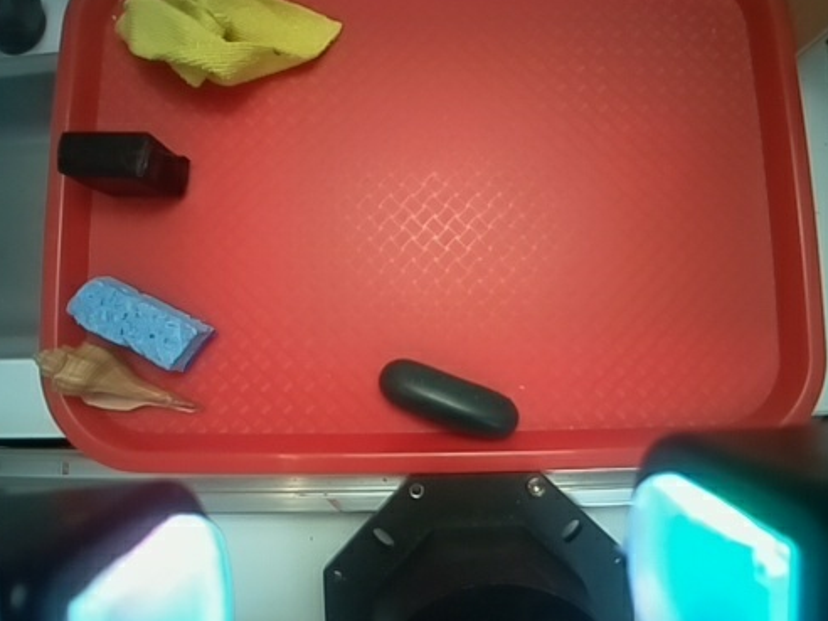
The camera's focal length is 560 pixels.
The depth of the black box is 25.4 cm.
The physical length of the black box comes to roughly 6.1 cm.
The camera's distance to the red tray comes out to 27.1 cm.
